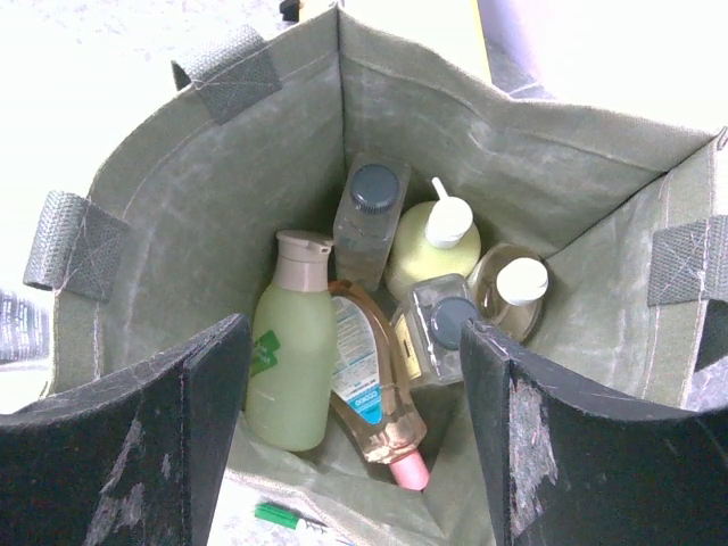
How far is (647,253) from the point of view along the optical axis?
0.23m

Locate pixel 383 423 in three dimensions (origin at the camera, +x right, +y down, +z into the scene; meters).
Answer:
(0.010, 0.139, 0.403)

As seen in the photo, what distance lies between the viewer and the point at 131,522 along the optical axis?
0.258 ft

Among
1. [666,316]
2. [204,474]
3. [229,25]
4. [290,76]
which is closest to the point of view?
[204,474]

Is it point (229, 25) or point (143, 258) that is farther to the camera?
point (229, 25)

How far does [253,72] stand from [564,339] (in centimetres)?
23.7

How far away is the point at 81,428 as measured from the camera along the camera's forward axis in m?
0.07

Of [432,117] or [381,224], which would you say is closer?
[432,117]

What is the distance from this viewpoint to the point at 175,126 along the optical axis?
0.21 metres

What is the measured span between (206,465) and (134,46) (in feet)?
2.02

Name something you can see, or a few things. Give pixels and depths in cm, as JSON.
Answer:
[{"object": "amber bottle", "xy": [513, 290], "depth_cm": 30.9}, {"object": "yellow-green pump bottle", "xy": [433, 250], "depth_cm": 36.4}, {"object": "orange-pink bottle", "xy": [381, 403], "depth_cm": 40.2}, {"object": "pale-green bottle", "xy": [289, 358], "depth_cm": 36.1}]

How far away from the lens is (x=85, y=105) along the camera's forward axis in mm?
532

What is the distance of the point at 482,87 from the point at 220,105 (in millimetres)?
131

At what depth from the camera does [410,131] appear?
0.30 metres

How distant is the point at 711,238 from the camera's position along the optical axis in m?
0.19

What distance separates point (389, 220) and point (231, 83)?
6.11 inches

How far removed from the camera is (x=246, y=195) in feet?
0.98

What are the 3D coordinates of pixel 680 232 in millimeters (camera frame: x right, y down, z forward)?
(144, -17, 206)
